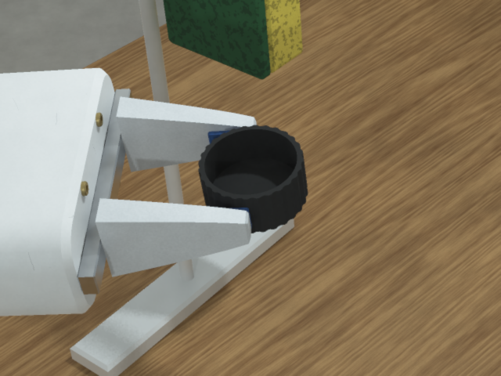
- real distance the cap at <255, 175> to the spot at pixel <16, 197>: 3.4 inches.
- the spot at pixel <104, 331>/the spot at pixel <94, 274> closer to camera: The spot at pixel <94, 274>.
- range to the cap at <255, 175>: 17.4 inches.
- closer to viewer the spot at pixel <109, 106> vs the spot at pixel <285, 230>: The spot at pixel <109, 106>.
- depth at the spot at pixel <16, 197>: 16.1 inches.
